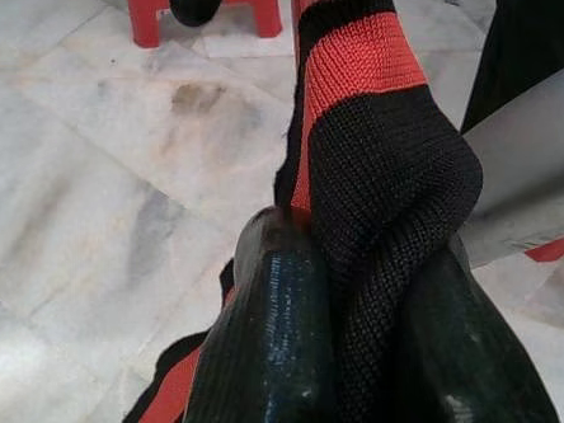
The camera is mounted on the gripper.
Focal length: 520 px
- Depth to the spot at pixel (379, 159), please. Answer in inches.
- Maybe 2.8 inches.
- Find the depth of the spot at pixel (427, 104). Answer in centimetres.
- Its depth is about 7.8 centimetres.
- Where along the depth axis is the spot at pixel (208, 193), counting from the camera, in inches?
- 38.7 inches or so.
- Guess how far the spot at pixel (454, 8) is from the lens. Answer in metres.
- 1.313 metres, roughly.
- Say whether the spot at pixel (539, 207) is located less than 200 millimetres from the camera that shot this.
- no
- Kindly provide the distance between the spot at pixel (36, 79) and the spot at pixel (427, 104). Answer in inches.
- It's about 47.9 inches.
